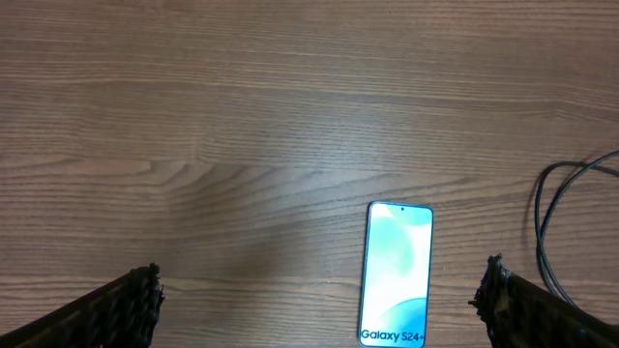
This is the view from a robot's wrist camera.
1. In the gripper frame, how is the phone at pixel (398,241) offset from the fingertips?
9.9 centimetres right / 14.8 centimetres down / 21.1 centimetres forward
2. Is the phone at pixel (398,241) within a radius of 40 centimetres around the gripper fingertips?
Yes
